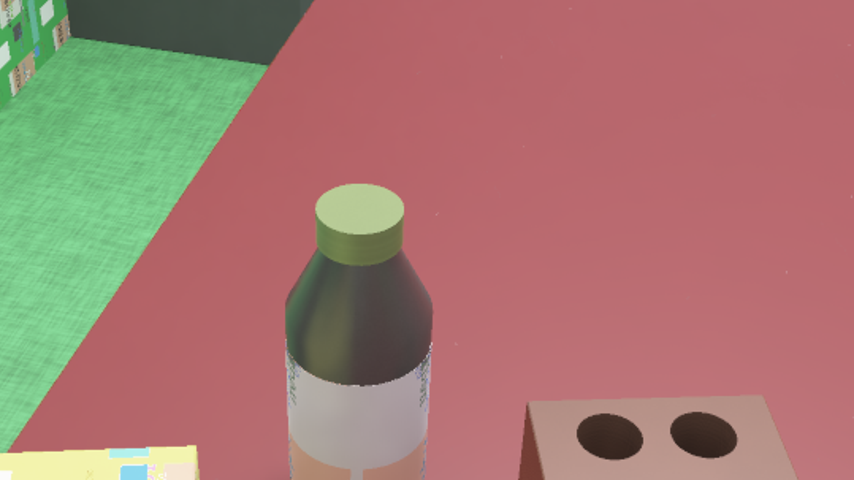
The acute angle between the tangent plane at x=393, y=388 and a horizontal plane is 90 deg.
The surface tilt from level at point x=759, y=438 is 0 deg.
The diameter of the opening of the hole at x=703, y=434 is 0.02 meters.
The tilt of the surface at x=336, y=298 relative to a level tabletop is 64 deg.
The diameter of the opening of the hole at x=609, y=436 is 0.02 meters.
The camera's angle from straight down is 54 deg.
